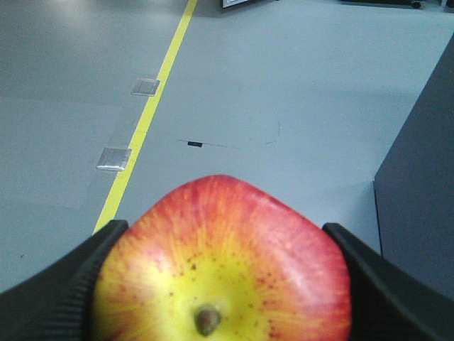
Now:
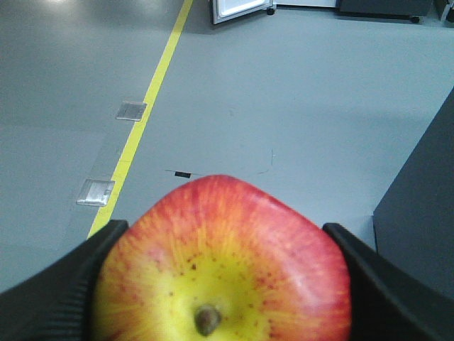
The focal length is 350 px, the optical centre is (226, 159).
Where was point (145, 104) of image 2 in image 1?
[158, 81]
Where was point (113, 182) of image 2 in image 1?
[130, 150]
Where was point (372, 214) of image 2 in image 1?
[372, 179]
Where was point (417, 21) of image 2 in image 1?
[418, 6]
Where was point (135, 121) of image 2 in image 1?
[149, 96]
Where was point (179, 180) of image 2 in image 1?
[191, 149]
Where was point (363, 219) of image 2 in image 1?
[364, 184]
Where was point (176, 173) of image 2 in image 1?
[188, 143]
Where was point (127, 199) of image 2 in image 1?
[143, 165]
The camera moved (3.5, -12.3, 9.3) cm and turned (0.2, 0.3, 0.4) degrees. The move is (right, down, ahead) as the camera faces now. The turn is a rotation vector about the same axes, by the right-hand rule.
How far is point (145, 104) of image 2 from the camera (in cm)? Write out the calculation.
Same point in image 1: (158, 81)
Lens distortion: small
Without the rotation = (158, 81) rotated by (-0.2, -0.3, -0.4) degrees = (156, 83)
Shift in y = 83 - 104 = -21 px
Pixels from centre = 83 - 159 = -76 px
Depth = (focal length * move down - pixels from centre * move ahead) / shift = (350 * (-12.3) - (-76) * 9.3) / (-21) = (-4305 - (-706.8)) / (-21) = -3598.2 / (-21) = 171.3 cm
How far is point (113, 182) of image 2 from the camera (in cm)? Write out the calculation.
Same point in image 1: (130, 150)
Lens distortion: small
Without the rotation = (130, 150) rotated by (-0.2, -0.3, -0.4) degrees = (128, 152)
Shift in y = 152 - 182 = -30 px
Pixels from centre = 152 - 159 = -7 px
Depth = (focal length * move down - pixels from centre * move ahead) / shift = (350 * (-12.3) - (-7) * 9.3) / (-30) = (-4305 - (-65.1)) / (-30) = -4239.9 / (-30) = 141.3 cm
